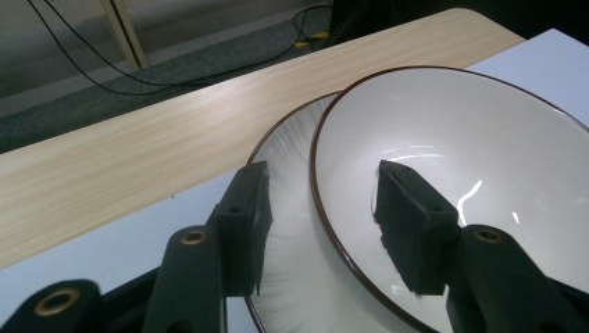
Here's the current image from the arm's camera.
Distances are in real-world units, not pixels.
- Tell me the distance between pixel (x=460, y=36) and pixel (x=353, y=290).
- About 33.1 cm, straight-line.
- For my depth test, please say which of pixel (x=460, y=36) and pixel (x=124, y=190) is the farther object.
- Pixel (x=460, y=36).
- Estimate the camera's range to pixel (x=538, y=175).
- Roughly 13.0 cm from the viewpoint.
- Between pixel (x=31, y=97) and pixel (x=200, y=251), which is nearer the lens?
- The nearer one is pixel (x=200, y=251).
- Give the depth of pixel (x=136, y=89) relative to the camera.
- Looks like 121.4 cm.
